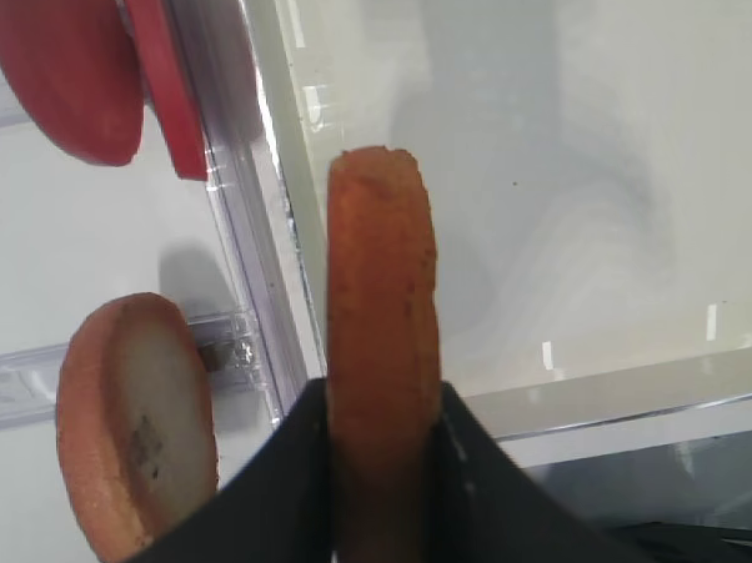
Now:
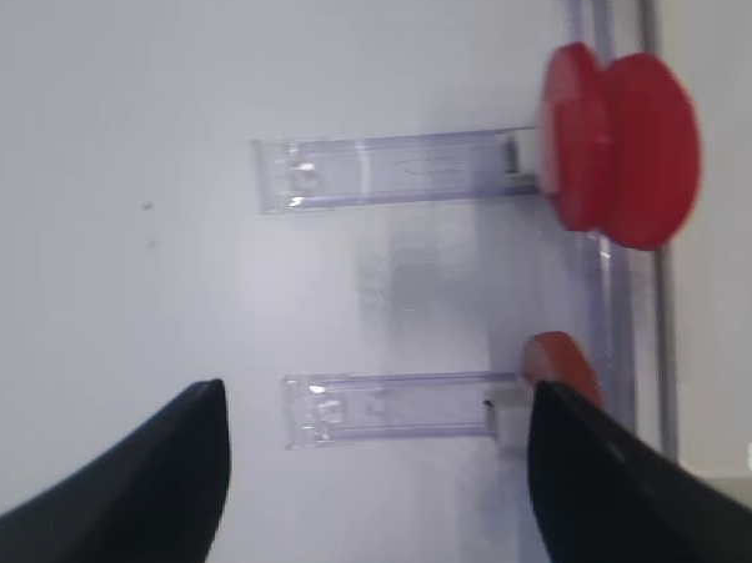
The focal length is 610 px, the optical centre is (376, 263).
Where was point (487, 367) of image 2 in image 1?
hidden
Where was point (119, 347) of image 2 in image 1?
out of view
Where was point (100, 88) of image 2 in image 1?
out of view
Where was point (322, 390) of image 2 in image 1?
out of view
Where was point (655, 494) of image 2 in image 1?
on the gripper
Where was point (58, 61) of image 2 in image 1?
out of view
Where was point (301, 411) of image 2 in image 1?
out of view
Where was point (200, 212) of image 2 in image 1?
out of view
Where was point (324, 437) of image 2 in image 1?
out of view
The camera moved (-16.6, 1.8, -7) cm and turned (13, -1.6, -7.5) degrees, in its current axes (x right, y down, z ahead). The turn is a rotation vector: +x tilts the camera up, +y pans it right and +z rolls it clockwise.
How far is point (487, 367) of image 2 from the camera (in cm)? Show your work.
Match in image 1: hidden, so can't triangulate
Depth: about 32.8 cm
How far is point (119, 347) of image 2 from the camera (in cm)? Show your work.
Match in image 1: out of view, so can't triangulate
Depth: about 33.5 cm
